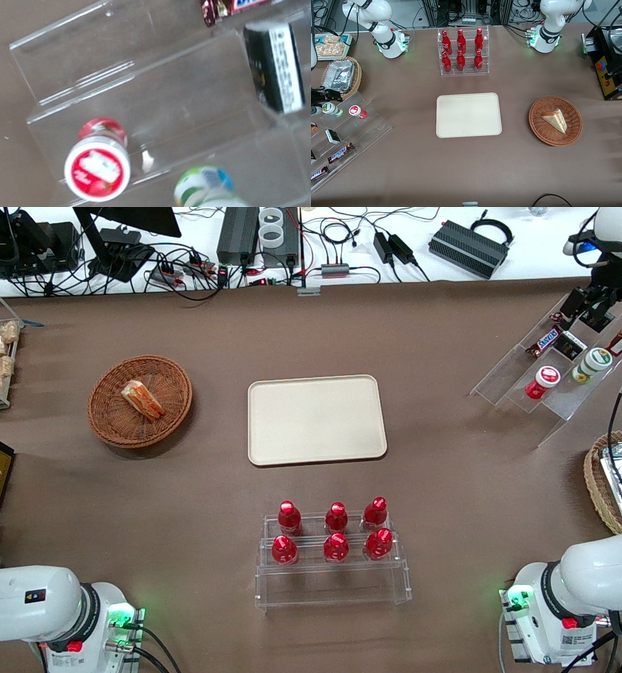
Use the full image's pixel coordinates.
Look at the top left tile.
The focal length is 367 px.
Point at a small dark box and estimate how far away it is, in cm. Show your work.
Position in the image: (274, 68)
Edges: (266, 22), (283, 113)
Apparent size = √((283 - 266)² + (113 - 22)²) = 93 px
True size ≈ 7.9 cm
Depth = focal length × true size / apparent size = 367 × 7.9 / 93 = 31.2 cm
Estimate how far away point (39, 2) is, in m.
0.44
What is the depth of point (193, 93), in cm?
37.4
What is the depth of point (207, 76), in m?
0.37
